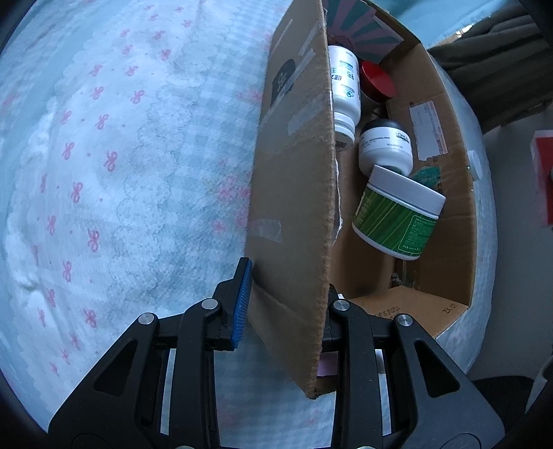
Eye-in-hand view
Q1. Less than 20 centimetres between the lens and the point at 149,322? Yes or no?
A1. Yes.

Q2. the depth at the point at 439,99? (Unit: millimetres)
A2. 148 millimetres or so.

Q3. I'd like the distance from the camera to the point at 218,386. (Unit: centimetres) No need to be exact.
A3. It's 12 centimetres away.

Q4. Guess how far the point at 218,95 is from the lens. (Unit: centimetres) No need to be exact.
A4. About 14 centimetres.

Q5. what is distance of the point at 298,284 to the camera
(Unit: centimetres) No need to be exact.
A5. 8 centimetres.

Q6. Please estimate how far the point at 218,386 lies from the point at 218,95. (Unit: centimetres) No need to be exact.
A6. Somewhere around 23 centimetres.

